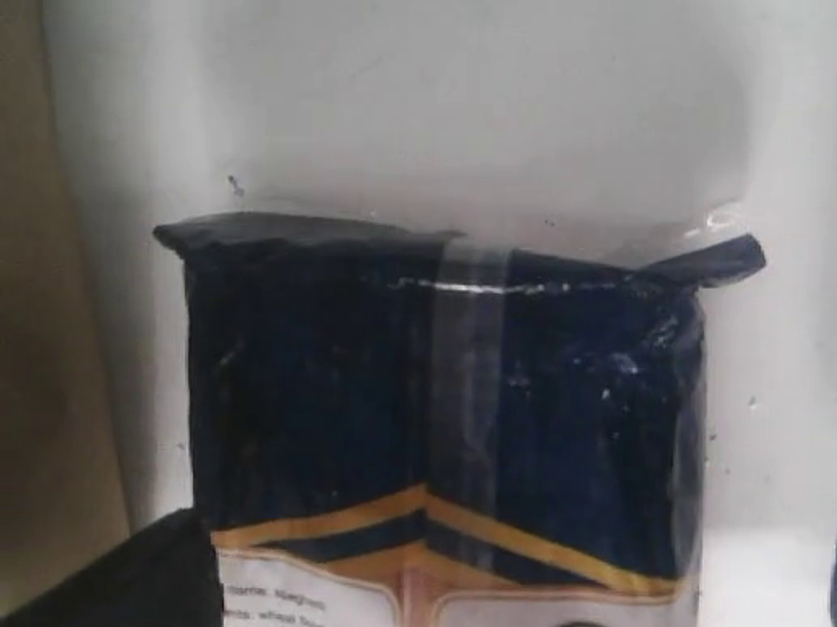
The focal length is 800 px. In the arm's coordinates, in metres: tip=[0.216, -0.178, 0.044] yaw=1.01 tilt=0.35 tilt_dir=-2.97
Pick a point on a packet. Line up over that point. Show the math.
Packet: pixel (446, 407)
Spot straight below the gripper: (527, 565)
Error right in the image ≈ -0.009 m
Error up in the image ≈ 0.025 m
Image right, in the arm's axes = (cos(yaw), sin(yaw)) = (cos(1.01), sin(1.01)) = (0.532, 0.847)
Image up, in the arm's axes = (-sin(yaw), cos(yaw)) = (-0.847, 0.532)
Move = error right × image right + error up × image up = -0.009 × (0.532, 0.847) + 0.025 × (-0.847, 0.532) = (-0.026, 0.006) m
New position = tip + move = (0.216, -0.178) + (-0.026, 0.006) = (0.190, -0.172) m
Length of the move = √((-0.026)² + 0.006²) = 0.027 m
Already lined up (within 0.02 m)? 0.027 ≥ 0.02, so no
